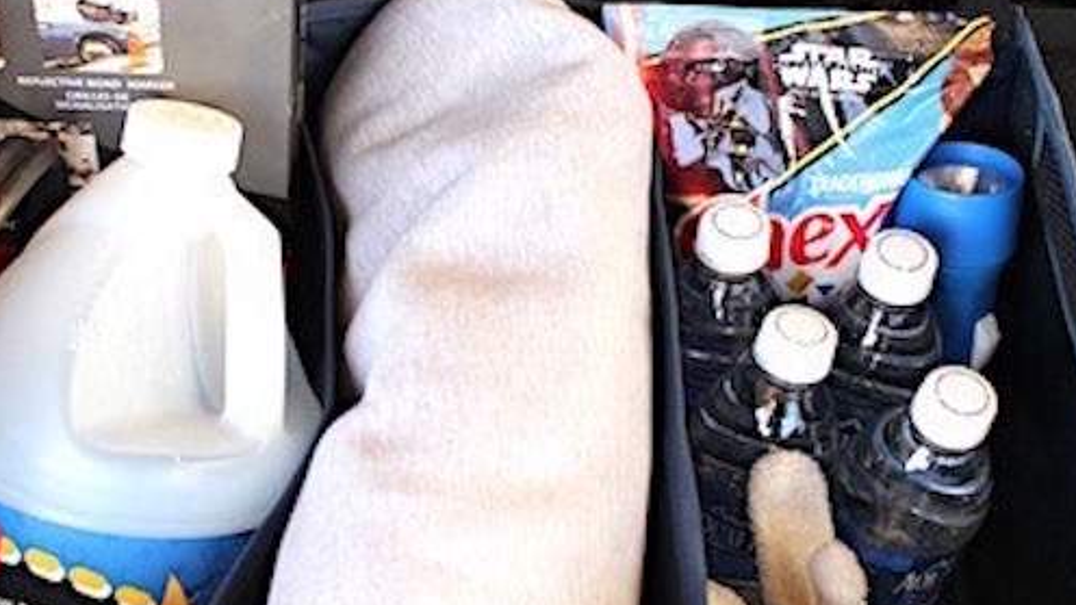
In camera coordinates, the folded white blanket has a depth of 1.37 metres.
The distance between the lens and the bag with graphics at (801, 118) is 1.54 metres.
